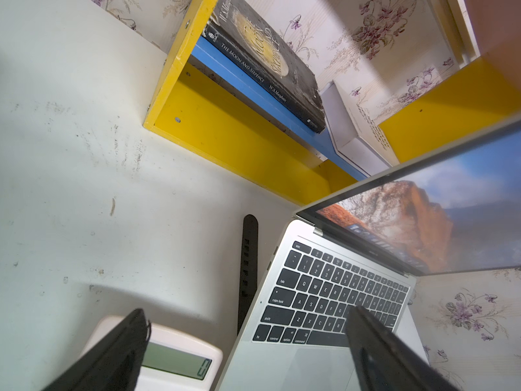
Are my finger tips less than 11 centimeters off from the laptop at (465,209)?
Nope
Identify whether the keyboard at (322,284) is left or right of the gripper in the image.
right
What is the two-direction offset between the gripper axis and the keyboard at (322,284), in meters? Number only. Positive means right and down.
[0.080, 0.104]
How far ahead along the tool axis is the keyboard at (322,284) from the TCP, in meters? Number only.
0.110
